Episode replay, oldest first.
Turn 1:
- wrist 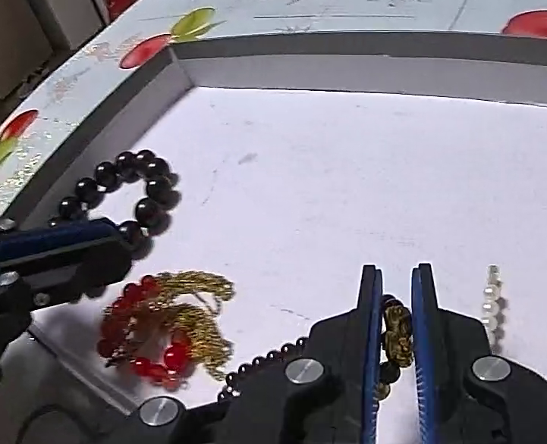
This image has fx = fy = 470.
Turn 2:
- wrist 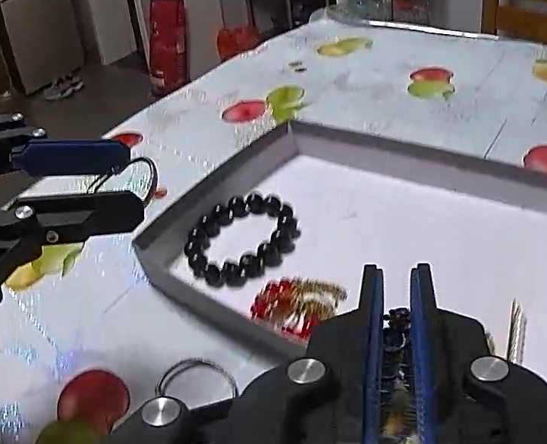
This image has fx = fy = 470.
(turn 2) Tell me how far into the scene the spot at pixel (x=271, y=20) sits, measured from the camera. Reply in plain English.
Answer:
About 270 centimetres.
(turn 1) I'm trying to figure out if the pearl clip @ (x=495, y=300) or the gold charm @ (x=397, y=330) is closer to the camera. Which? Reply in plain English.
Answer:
It's the gold charm.
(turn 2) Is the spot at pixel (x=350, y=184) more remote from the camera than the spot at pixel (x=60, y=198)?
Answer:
Yes.
